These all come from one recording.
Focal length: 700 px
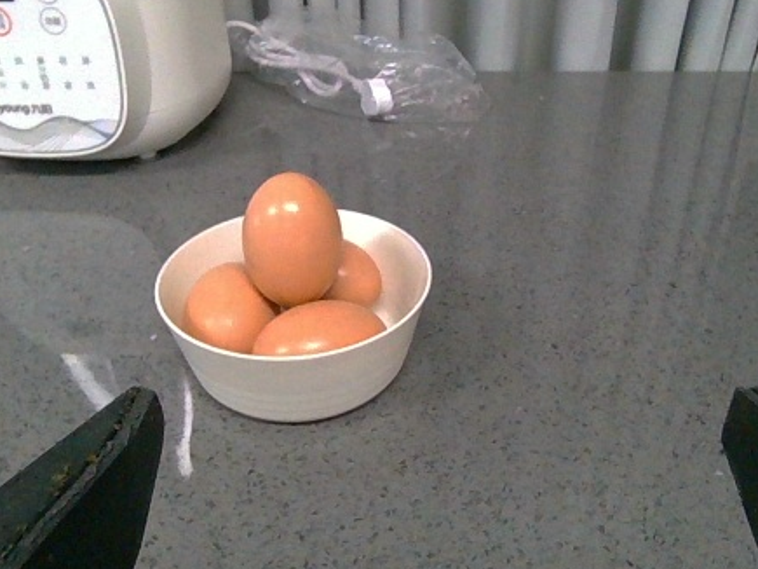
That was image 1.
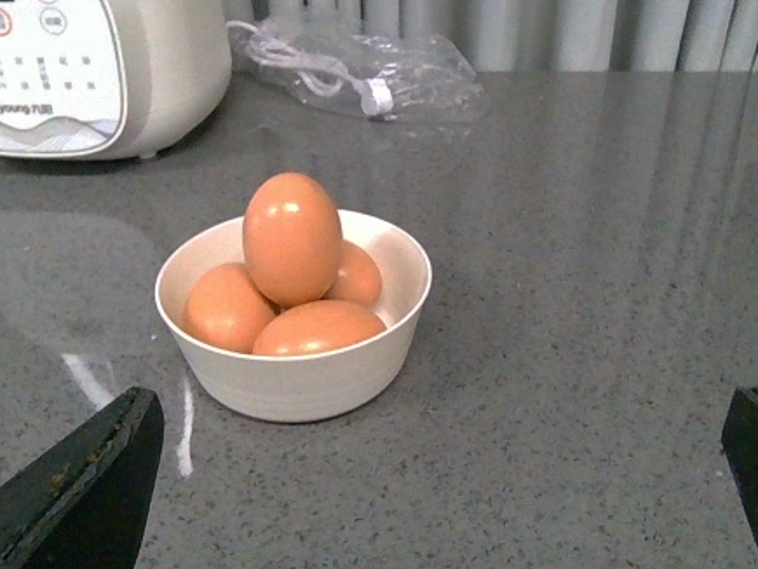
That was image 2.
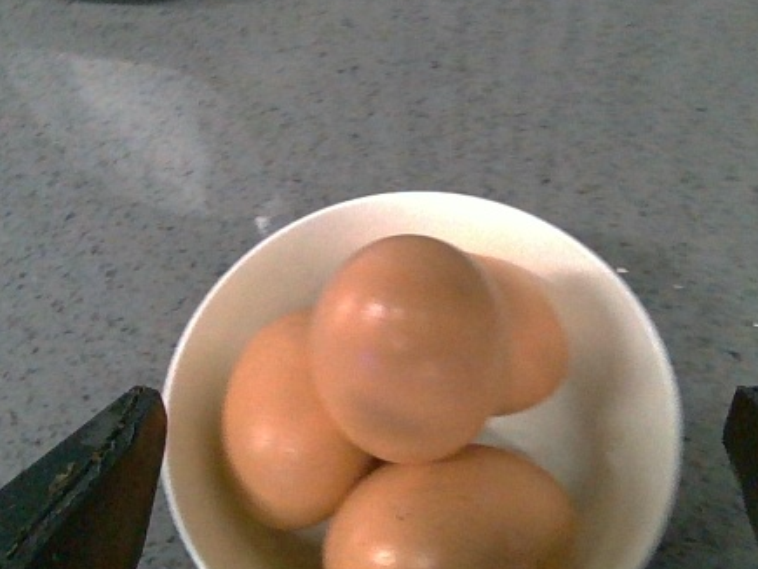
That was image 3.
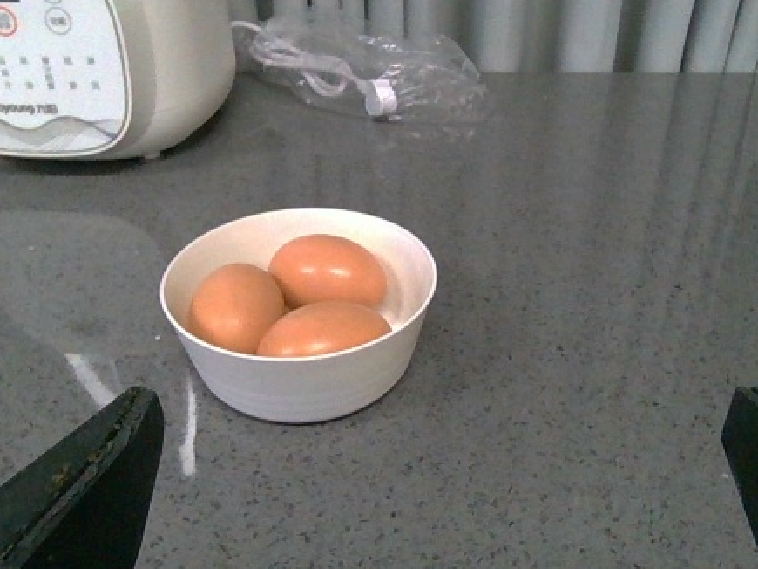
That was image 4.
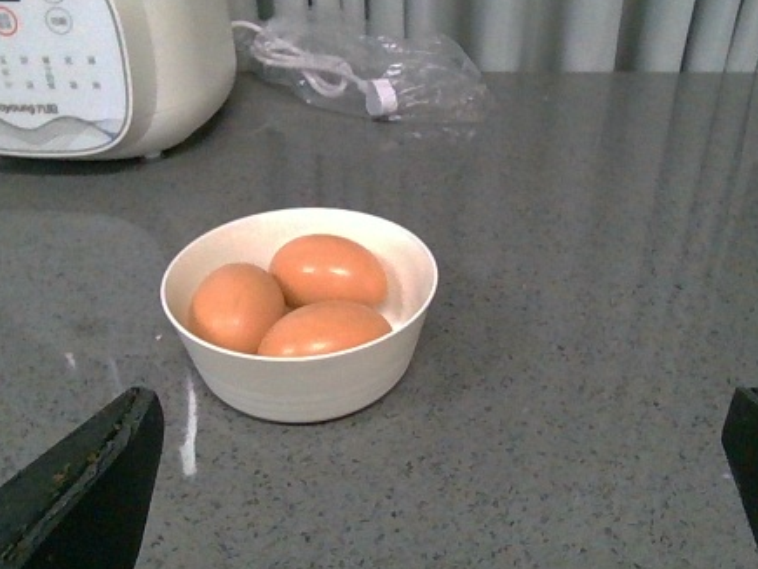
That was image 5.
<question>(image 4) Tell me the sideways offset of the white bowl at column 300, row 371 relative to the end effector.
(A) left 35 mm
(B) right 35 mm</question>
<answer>A</answer>
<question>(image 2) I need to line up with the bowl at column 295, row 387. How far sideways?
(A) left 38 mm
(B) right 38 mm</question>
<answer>A</answer>
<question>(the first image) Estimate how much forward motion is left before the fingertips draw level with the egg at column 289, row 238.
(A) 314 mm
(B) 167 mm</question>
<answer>B</answer>
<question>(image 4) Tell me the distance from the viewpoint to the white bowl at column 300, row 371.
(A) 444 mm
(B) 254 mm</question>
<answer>B</answer>
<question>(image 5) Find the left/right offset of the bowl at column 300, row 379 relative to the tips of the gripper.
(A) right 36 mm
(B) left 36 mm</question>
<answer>B</answer>
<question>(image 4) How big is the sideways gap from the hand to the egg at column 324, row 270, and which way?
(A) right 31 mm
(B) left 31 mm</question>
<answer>B</answer>
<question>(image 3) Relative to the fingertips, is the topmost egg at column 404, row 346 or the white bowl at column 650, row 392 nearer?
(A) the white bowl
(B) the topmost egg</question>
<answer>B</answer>
